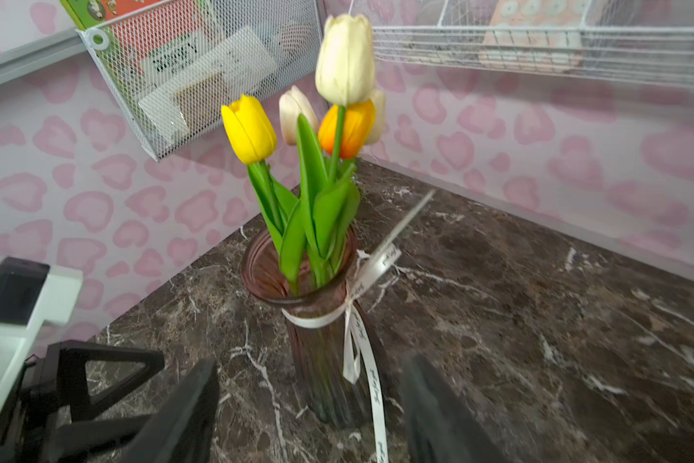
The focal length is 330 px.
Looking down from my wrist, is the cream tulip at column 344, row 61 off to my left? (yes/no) no
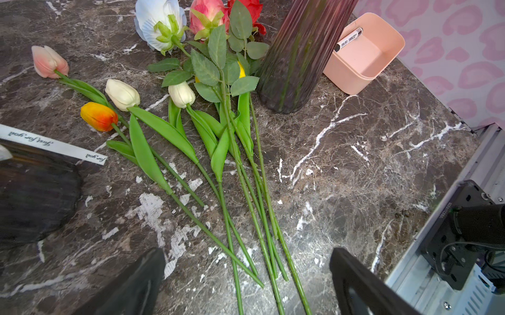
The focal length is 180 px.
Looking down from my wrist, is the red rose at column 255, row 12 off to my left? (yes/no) no
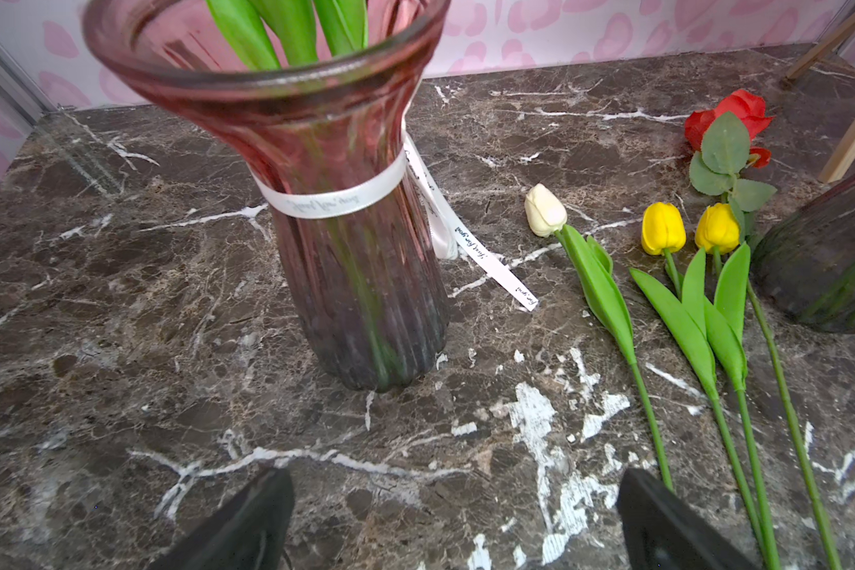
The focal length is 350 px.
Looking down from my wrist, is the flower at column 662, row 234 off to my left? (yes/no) no
